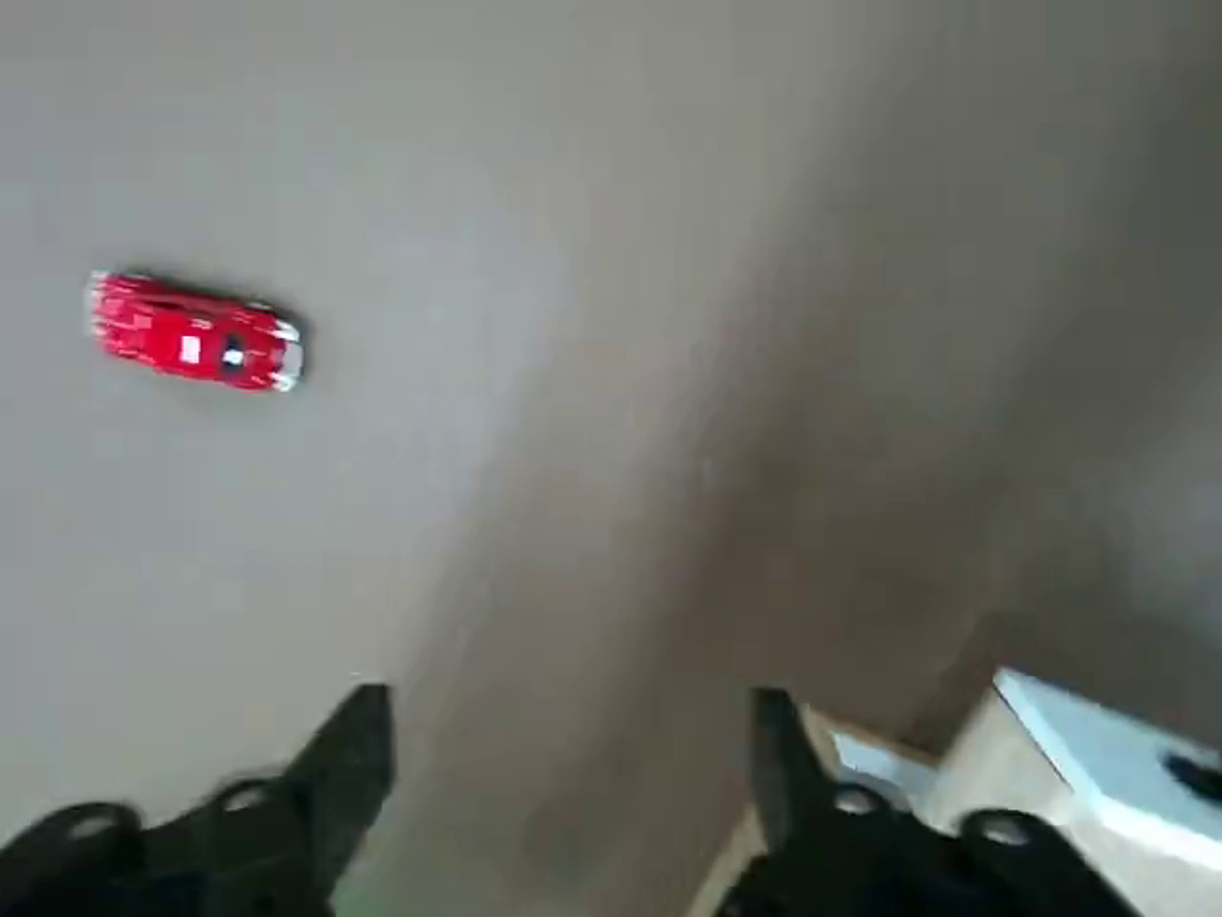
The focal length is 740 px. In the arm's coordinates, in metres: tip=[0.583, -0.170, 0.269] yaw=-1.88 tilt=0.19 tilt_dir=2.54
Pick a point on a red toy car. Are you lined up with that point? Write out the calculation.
Red toy car: pixel (197, 335)
Where the gripper would land: (633, 415)
Error right in the picture ≈ -0.222 m
Error up in the picture ≈ 0.048 m
Picture right, in the arm's axes = (cos(yaw), sin(yaw)) = (cos(-1.88), sin(-1.88)) = (-0.304, -0.953)
Picture up, in the arm's axes = (-sin(yaw), cos(yaw)) = (0.953, -0.304)
Move = error right × picture right + error up × picture up = -0.222 × (-0.304, -0.953) + 0.048 × (0.953, -0.304) = (0.113, 0.197) m
Goal = tip + move = (0.583, -0.170) + (0.113, 0.197) = (0.696, 0.027) m
Length of the move = √(0.113² + 0.197²) = 0.227 m
Lined up (within 0.02 m)? 0.227 ≥ 0.02, so no
